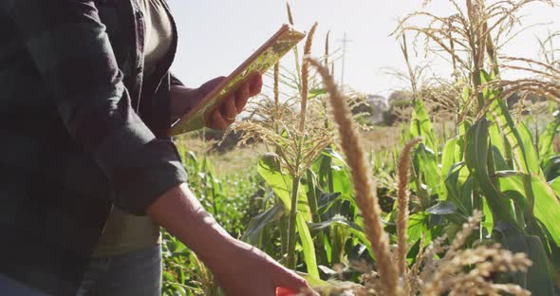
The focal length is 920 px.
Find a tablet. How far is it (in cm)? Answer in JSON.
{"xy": [238, 78], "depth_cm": 132.0}
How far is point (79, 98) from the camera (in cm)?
106.0
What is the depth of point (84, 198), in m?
1.185
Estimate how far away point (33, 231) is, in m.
1.141
